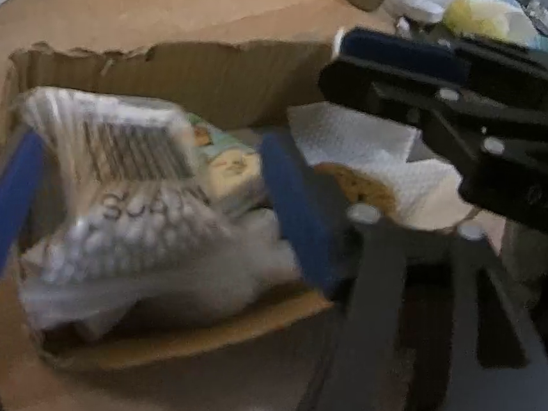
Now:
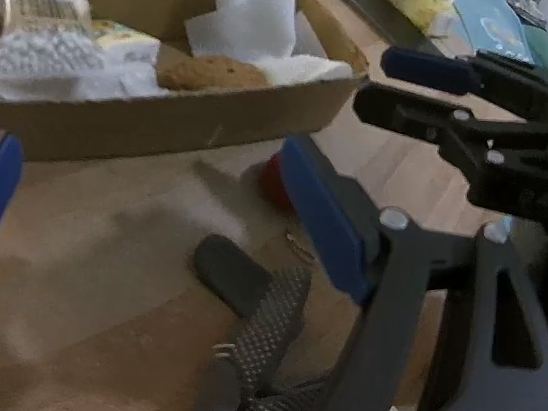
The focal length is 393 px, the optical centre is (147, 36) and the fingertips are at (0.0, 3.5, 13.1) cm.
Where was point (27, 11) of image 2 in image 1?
[102, 163]
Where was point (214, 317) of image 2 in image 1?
out of view
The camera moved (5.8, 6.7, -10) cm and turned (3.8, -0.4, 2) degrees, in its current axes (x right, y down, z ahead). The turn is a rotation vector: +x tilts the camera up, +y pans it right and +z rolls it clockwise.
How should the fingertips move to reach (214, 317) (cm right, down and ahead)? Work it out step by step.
In image 1: out of view, so can't triangulate
Depth ≈ 16.7 cm
Right of the camera ≈ 3.6 cm
Down from the camera ≈ 14.8 cm
From the fingertips = (right, down, depth) - fingertips = (3.6, 14.8, 16.7) - (0.0, 3.5, 13.1) = (3.6, 11.3, 3.6) cm
Would closing now pinch that exact spot? no
